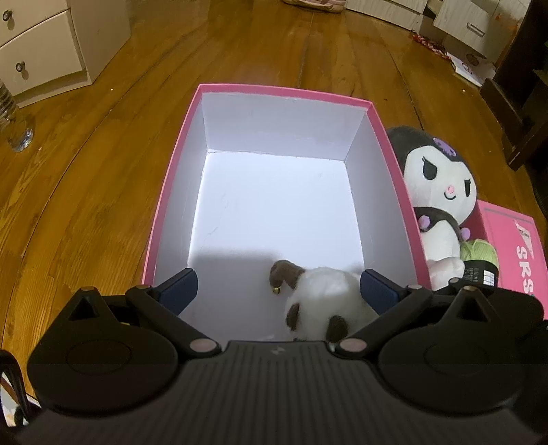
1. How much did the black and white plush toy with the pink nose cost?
The photo can't show what the plush toy cost.
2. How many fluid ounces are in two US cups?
16 fluid ounces
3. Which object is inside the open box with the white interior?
A white and brown plush toy
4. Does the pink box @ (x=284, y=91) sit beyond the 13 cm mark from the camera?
Yes
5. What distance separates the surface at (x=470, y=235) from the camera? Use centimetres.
30.0 cm
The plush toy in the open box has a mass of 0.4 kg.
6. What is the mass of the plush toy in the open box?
0.4 kg
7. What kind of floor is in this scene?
It is a shiny brown wooden plank floor.
